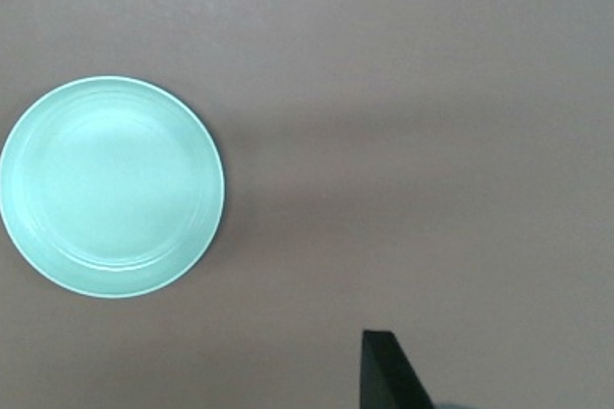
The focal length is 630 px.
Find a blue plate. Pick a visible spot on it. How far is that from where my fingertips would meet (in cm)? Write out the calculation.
Where the fingertips would meet: at (182, 343), depth ≈ 16.4 cm
Blue plate: at (110, 170), depth ≈ 56.3 cm
Ahead = object depth - fingertip depth = 56.3 - 16.4 = 39.9 cm
Right of the fingertips ≈ -9.1 cm
Down from the fingertips ≈ -1.0 cm
Total distance = sqrt(ahead^2 + right^2 + down^2) = sqrt(39.9^2 + (-9.1)^2 + (-1.0)^2) = 40.9 cm
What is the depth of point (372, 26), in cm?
54.9
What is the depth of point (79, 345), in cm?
58.4
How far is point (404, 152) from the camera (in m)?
0.558
